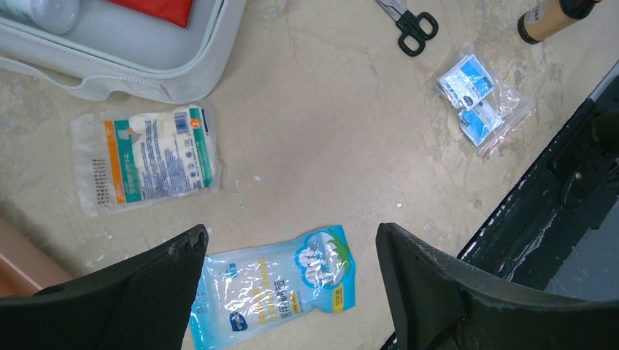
**Question:** What's the horizontal offset of the blue-white packet at pixel 265,284 from the tool tip in this view?
Options: right: 4cm | left: 4cm
**Answer:** left: 4cm

**Question:** In which direction and by how much should the end effector translate sideways to align with the bottle at pixel 555,14?
Options: left: 30cm | right: 30cm
**Answer:** right: 30cm

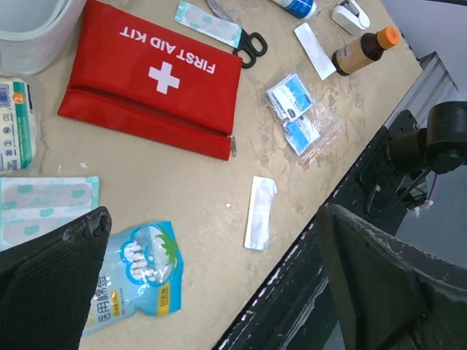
**Question:** What's the horizontal offset of the red pouch from the tool tip in this view?
Options: right: 8cm | left: 8cm
**Answer:** left: 8cm

**Question:** In which direction and by how much should the end effector translate sideways to align with the wipes bag at pixel 139,283?
Options: right: 9cm | left: 9cm
**Answer:** left: 9cm

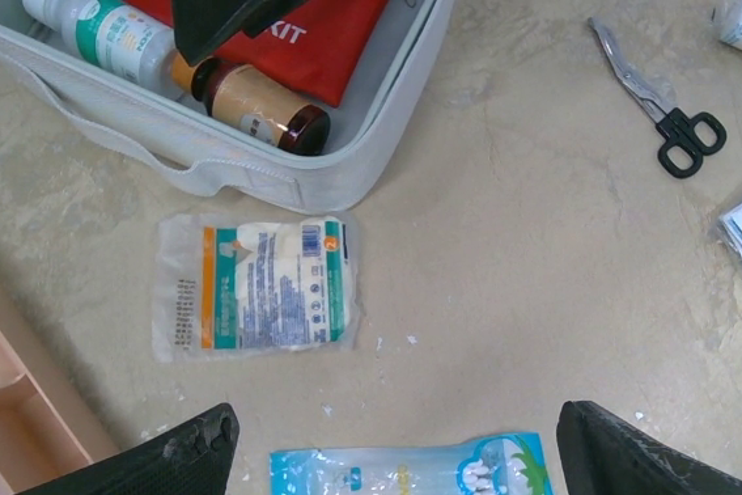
**Question:** What's the horizontal offset of the red first-aid pouch from the tool tip in this view?
Options: left: 8cm | right: 8cm
**Answer:** left: 8cm

**Question:** In which direction and by how much should the end effector translate sideways to align with the brown bottle?
Options: right: 11cm | left: 11cm
**Answer:** left: 11cm

